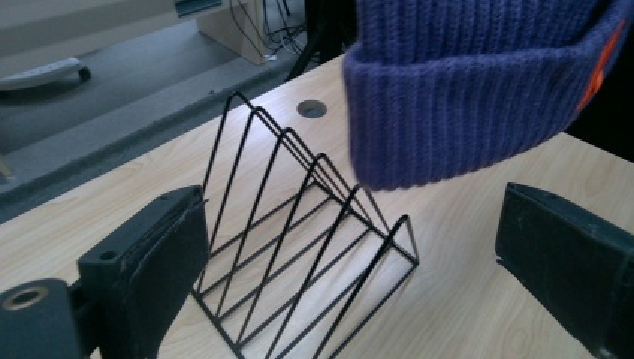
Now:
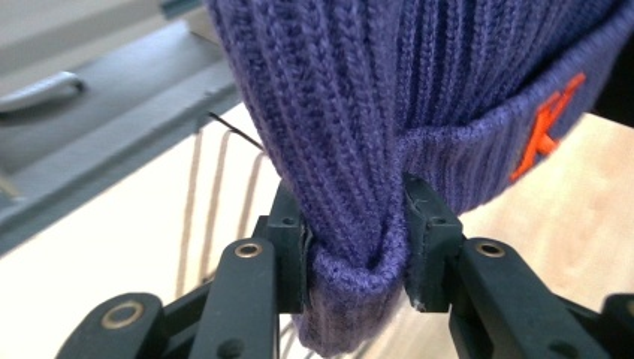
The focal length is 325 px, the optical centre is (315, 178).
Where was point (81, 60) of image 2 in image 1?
[90, 49]
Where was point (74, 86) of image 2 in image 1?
[78, 72]
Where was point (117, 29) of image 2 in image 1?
[130, 21]
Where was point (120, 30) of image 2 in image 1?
[133, 22]
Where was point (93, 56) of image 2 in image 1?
[104, 44]
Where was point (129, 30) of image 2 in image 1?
[142, 23]
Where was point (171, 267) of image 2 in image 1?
hidden
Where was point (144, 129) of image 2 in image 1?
[145, 121]
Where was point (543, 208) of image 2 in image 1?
hidden
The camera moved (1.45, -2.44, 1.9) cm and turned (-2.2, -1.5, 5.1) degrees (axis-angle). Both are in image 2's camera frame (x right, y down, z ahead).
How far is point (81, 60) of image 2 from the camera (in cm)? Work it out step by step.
Match in image 1: (90, 49)
Lens distortion: small
With the camera's turn undone = (90, 49) rotated by (2.2, 1.5, -5.1) degrees = (88, 57)
Shift in x = 88 - 81 = 7 px, too small to triangulate
Depth ≈ 110.8 cm
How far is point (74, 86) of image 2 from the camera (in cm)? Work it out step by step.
Match in image 1: (78, 72)
Lens distortion: small
With the camera's turn undone = (78, 72) rotated by (2.2, 1.5, -5.1) degrees = (79, 81)
Shift in x = 79 - 74 = 5 px, too small to triangulate
Depth ≈ 151.5 cm
